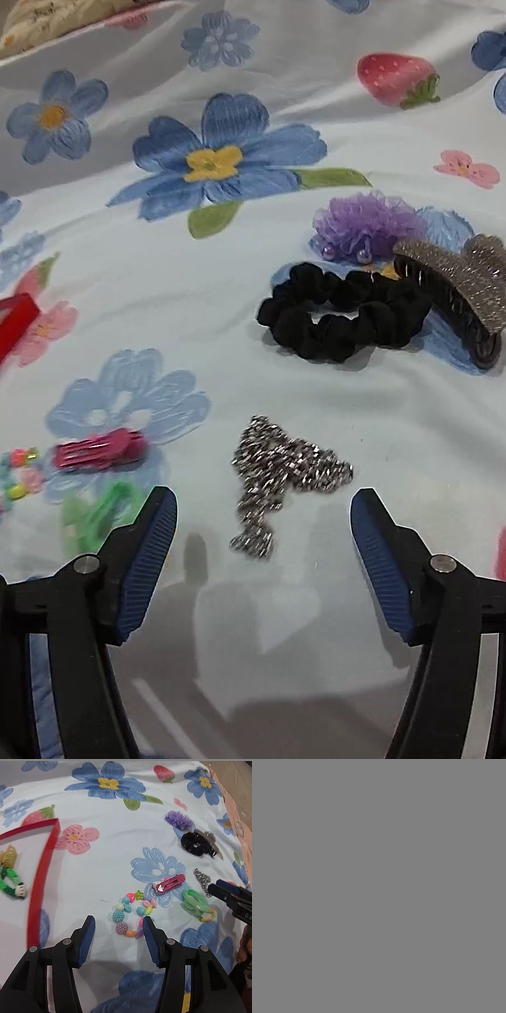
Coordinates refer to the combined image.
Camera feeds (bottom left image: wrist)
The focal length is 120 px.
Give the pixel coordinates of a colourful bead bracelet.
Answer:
[132,914]

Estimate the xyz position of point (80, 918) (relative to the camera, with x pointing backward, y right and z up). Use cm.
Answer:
(-12.5, -5.1, -3.6)

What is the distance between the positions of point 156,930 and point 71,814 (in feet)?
0.86

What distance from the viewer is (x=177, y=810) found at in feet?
1.15

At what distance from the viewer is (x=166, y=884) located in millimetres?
170

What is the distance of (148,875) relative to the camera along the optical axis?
0.18 meters

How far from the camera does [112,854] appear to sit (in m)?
0.18

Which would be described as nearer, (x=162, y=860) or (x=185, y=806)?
(x=162, y=860)

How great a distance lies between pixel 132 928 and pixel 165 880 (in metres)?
0.09

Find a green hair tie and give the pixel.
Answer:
(194, 903)

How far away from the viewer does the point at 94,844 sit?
0.18 metres

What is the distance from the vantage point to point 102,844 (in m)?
0.18

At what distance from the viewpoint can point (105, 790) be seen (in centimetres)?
27.6

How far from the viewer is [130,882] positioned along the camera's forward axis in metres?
0.16

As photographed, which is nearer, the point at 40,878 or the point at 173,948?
the point at 173,948

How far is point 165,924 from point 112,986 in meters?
0.10

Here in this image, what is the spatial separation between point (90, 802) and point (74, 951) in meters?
0.31

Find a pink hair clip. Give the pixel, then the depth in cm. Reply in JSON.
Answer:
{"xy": [170, 884], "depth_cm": 17.1}

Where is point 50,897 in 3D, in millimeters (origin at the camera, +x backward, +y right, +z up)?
(-128, -94, -13)

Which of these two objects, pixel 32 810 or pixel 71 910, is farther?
pixel 32 810

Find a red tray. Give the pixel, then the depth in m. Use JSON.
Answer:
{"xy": [46, 853], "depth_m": 0.134}
